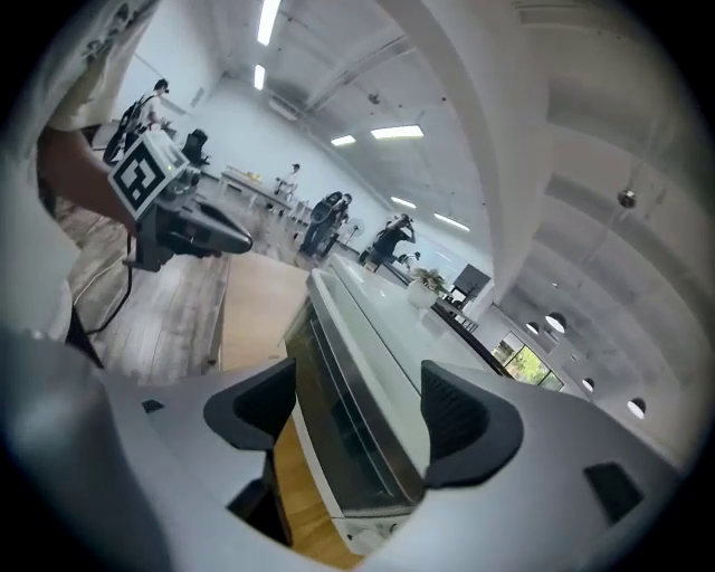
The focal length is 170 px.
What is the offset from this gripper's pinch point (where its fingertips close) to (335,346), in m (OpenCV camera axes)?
(-0.015, 0.011, 0.050)

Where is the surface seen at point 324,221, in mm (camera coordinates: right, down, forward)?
(-671, -1181, 3234)

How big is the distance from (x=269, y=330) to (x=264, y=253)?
92.61 inches

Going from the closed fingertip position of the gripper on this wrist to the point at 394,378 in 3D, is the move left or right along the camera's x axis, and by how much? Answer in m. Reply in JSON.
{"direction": "right", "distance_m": 0.040}

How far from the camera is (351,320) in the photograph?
0.200 metres

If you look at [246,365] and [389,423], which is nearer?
[389,423]

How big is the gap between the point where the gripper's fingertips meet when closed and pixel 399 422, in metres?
0.062

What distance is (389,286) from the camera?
0.347 meters

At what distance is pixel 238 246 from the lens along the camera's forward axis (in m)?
0.199

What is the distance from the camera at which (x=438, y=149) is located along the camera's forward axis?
9.295 feet

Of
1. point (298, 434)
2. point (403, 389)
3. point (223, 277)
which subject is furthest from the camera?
point (223, 277)

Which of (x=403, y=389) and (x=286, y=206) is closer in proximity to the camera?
(x=403, y=389)

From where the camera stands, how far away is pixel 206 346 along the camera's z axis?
815 millimetres

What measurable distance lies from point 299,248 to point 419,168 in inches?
147.79

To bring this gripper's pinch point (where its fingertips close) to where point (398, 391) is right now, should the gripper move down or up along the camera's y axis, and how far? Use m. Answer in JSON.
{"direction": "down", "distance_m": 0.041}

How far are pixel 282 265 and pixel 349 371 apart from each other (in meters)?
0.708

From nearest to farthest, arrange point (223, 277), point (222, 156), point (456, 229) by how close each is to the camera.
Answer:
point (223, 277), point (222, 156), point (456, 229)

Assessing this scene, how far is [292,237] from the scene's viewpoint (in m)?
3.848

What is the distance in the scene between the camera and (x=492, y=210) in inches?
57.86

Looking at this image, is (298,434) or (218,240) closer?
(218,240)

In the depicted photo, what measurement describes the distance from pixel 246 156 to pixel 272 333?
5659 mm

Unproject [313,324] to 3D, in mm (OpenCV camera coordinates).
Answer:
(-85, 82, 308)

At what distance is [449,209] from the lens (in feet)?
15.918

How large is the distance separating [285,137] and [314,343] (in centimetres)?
591.7

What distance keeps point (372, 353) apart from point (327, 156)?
20.603ft

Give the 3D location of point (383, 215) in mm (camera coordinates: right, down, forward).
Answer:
(1020, -2640, 6474)

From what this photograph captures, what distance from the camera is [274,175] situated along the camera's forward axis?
4314 millimetres
